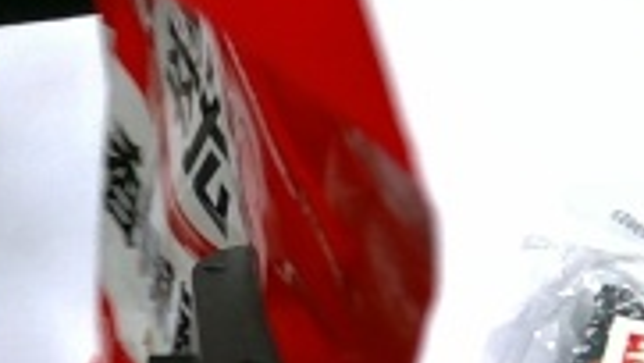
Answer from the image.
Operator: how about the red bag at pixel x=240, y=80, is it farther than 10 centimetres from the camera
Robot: No
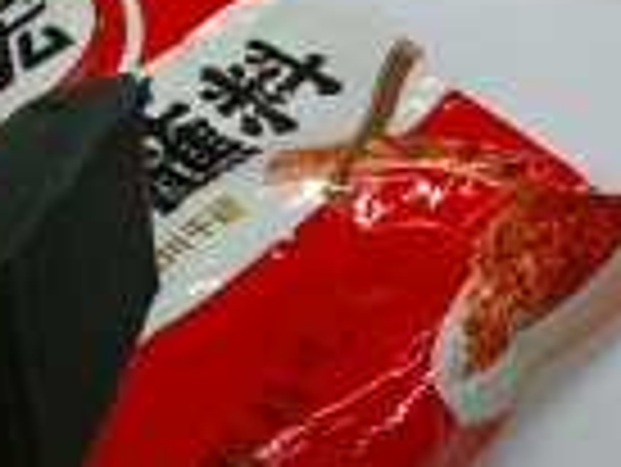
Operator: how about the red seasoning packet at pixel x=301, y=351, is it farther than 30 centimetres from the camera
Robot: No
